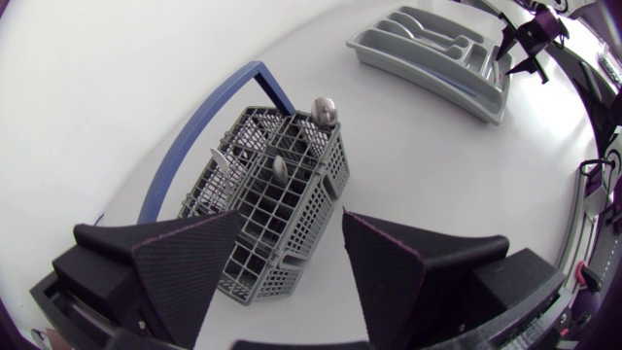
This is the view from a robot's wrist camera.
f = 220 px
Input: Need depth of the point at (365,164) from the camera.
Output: 0.338 meters.
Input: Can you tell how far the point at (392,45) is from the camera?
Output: 0.427 meters.
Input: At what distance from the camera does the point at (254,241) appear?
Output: 0.201 meters.
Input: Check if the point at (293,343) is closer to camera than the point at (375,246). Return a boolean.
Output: False
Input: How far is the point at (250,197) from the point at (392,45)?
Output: 0.445 meters.
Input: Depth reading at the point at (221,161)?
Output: 0.247 meters.
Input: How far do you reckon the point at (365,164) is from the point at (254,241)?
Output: 0.213 meters.
